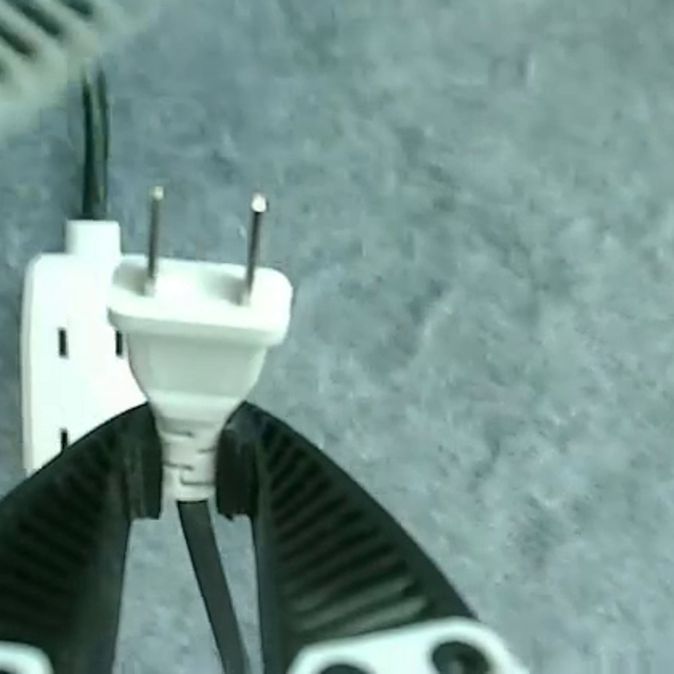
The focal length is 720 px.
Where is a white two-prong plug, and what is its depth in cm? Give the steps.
Location: (198, 321)
Edges: (108, 298), (261, 368)
Apparent span = sqrt((261 - 108)^2 + (368 - 298)^2) = 168 px
True span: about 2.5 cm
Distance from the camera = focal length * true span / apparent span = 720 * 2.5 / 168 = 10.7 cm
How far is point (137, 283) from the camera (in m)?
0.103
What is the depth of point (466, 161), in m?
0.177
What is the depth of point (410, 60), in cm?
17.4
